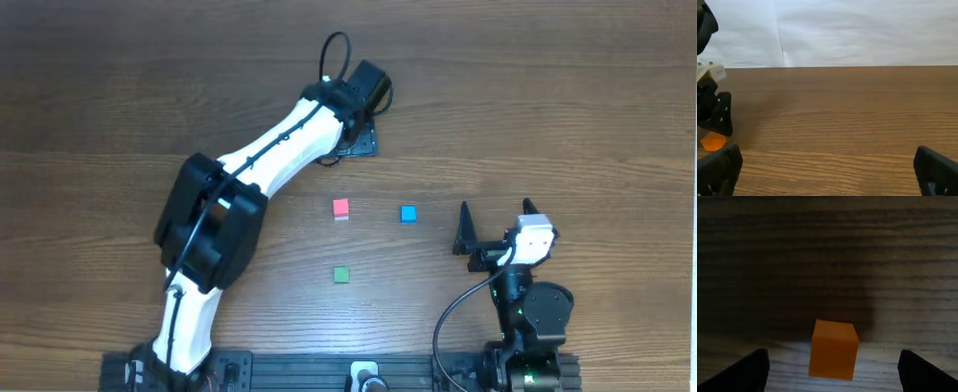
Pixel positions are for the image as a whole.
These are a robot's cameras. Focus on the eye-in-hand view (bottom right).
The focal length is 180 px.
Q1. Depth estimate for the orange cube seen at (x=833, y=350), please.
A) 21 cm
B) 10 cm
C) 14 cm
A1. B

